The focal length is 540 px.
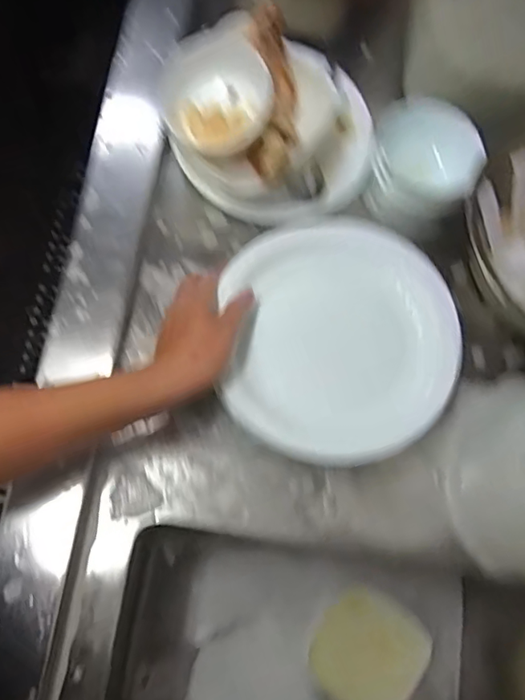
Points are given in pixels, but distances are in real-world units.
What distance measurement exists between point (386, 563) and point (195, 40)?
0.679 meters

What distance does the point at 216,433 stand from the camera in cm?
54.4

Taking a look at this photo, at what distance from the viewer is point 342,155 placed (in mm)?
642

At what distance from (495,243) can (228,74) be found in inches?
13.01

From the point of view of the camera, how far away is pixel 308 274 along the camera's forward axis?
1.764 feet

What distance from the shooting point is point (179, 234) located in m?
0.616

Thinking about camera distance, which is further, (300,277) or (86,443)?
(300,277)

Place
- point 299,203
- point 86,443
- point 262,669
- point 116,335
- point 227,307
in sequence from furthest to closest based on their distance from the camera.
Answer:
point 262,669, point 299,203, point 116,335, point 227,307, point 86,443

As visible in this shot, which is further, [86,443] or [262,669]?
[262,669]

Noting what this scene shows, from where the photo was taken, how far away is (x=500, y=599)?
0.887 m

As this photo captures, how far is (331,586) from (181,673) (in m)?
0.248

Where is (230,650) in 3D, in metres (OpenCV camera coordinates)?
(-0.049, 0.439, 0.746)

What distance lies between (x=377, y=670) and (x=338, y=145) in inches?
26.59

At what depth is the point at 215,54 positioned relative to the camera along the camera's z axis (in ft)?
1.872

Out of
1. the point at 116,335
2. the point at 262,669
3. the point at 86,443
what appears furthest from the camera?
the point at 262,669

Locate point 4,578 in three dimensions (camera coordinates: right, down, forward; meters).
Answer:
(-0.236, 0.208, 0.449)

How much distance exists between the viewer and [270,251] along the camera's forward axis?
1.769 ft

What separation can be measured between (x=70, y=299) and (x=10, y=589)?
28.8 centimetres

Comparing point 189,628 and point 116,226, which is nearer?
point 116,226

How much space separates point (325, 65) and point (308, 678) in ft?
2.626

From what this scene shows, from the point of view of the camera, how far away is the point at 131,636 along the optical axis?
28.35 inches

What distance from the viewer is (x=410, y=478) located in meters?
0.574

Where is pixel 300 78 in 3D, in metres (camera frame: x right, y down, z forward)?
(0.034, -0.280, 0.604)
